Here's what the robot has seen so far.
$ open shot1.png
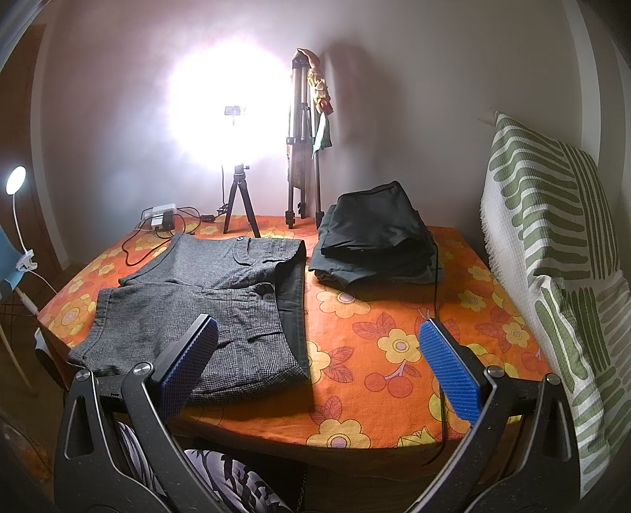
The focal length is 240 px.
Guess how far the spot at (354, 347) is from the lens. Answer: Around 337 mm.
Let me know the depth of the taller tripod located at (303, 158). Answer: Around 621 mm.
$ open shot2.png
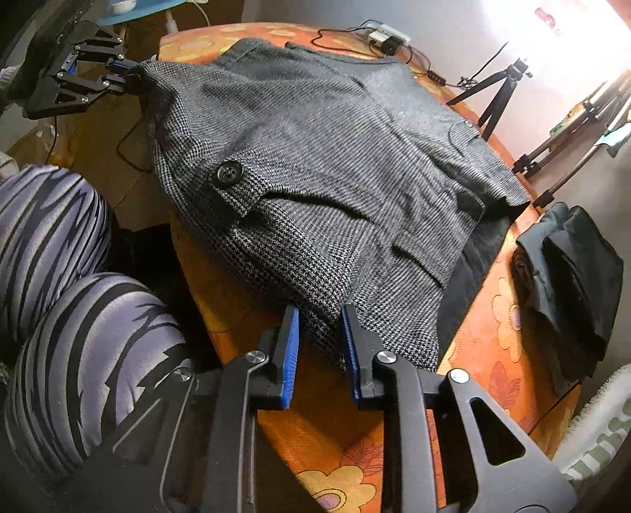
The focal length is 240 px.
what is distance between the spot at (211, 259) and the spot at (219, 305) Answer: Around 29 mm.
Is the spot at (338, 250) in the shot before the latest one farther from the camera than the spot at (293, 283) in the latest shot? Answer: Yes.
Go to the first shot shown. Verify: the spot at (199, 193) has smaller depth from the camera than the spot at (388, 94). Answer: No.
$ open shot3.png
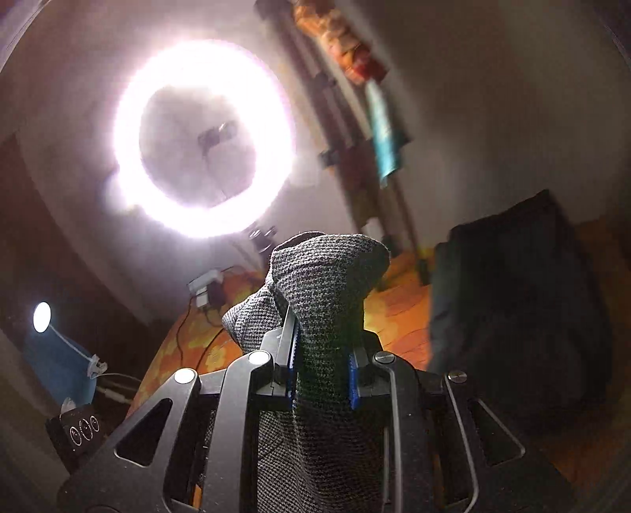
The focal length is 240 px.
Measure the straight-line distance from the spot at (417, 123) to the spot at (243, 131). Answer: Around 252 mm.
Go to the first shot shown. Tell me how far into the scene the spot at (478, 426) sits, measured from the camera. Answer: Around 43 mm.
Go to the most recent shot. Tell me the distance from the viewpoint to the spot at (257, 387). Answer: Around 66 mm.
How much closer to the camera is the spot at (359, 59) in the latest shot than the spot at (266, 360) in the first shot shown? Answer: 106 mm.
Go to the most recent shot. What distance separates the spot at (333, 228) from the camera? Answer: Around 454 mm.
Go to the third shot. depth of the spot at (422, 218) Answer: Around 388 mm.
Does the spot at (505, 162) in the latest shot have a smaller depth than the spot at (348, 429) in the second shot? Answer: No.
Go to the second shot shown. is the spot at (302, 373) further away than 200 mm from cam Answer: No.
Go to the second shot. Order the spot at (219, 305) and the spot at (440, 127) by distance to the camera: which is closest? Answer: The spot at (219, 305).
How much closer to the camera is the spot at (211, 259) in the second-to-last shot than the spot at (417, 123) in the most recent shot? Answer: 143 mm.
